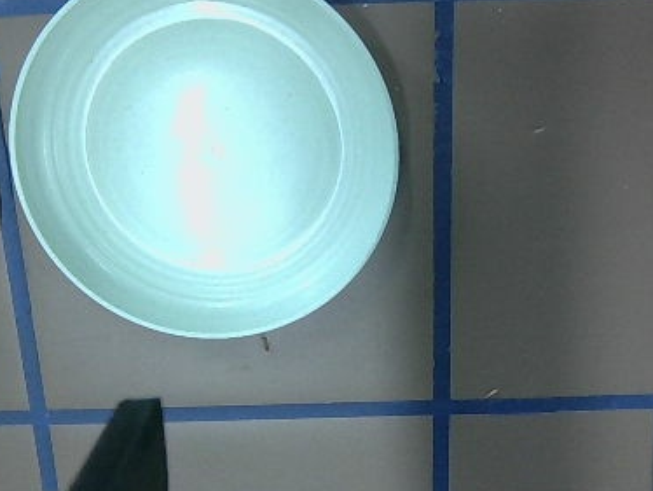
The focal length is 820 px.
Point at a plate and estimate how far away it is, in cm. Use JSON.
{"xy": [203, 137], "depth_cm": 42.9}
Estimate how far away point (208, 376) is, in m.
0.474
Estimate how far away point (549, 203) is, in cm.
44.4
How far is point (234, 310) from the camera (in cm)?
44.4
